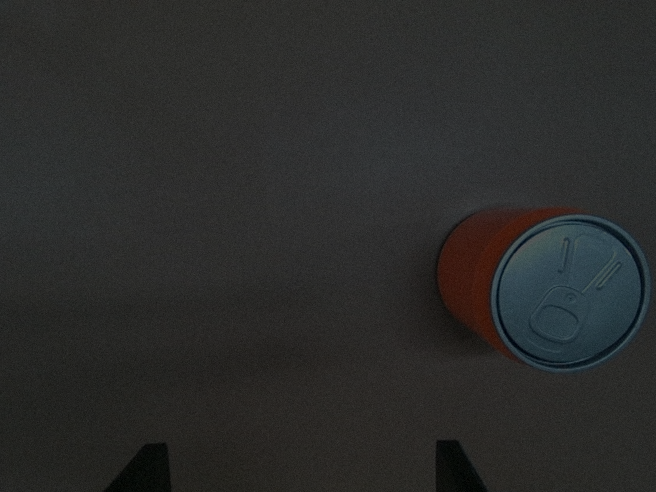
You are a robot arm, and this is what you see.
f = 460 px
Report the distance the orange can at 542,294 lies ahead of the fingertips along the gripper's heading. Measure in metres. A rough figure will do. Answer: 0.30m
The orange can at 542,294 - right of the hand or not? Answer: Yes
